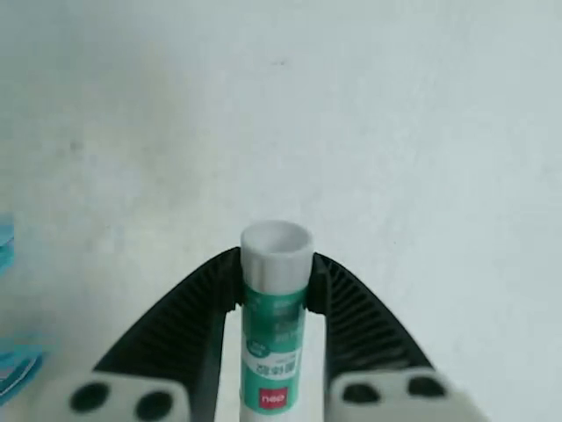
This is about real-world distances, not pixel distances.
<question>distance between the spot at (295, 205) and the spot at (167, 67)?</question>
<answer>130 millimeters</answer>
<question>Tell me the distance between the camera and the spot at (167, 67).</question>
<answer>272 millimeters</answer>
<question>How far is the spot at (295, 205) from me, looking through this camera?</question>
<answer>284 millimeters</answer>
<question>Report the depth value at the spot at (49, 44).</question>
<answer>268 millimeters</answer>
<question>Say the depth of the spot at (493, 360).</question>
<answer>304 millimeters</answer>
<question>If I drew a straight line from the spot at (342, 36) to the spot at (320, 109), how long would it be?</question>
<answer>52 millimeters</answer>
